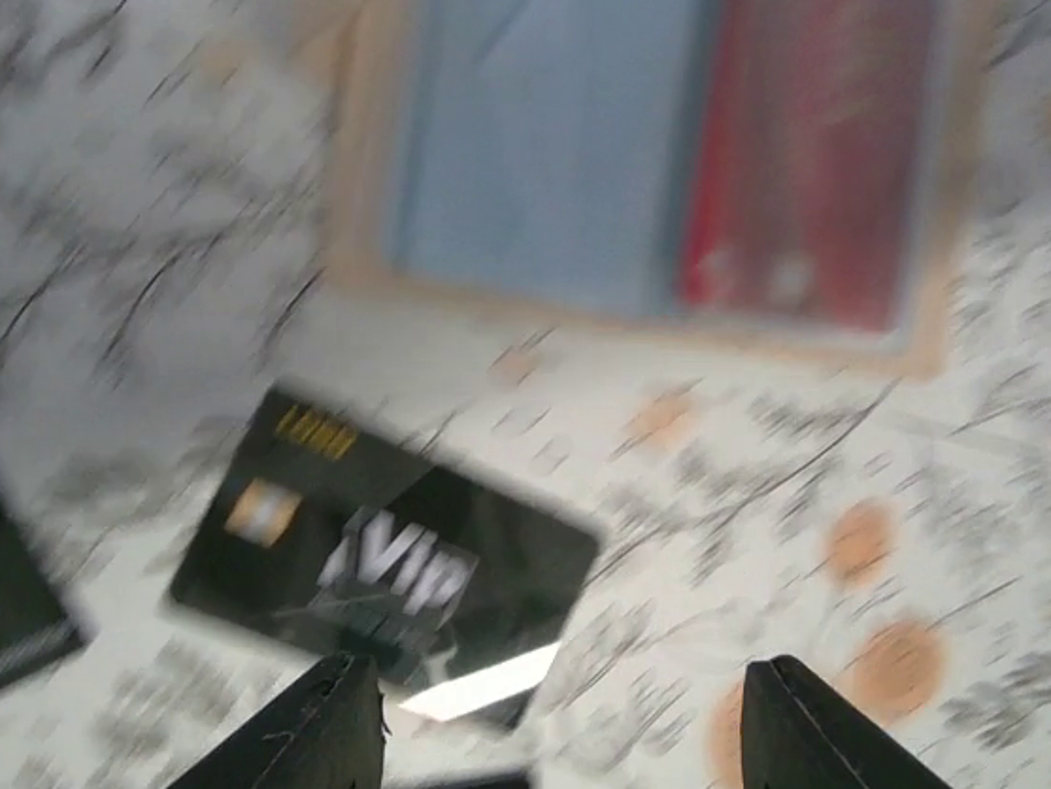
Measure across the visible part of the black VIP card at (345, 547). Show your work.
Actual span: about 8.5 cm
Edge pixels: (220, 489), (555, 646)
Span in pixels = sqrt((555 - 220)^2 + (646 - 489)^2) = 370 px
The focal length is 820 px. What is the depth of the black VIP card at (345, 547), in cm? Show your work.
Depth = focal length * actual span / span in pixels = 820 * 8.5 / 370 = 18.8 cm
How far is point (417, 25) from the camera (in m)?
0.18
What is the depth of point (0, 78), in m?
0.16
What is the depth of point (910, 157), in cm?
21.5
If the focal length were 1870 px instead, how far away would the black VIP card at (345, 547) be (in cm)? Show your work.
Depth = focal length * actual span / span in pixels = 1870 * 8.5 / 370 = 43.0 cm
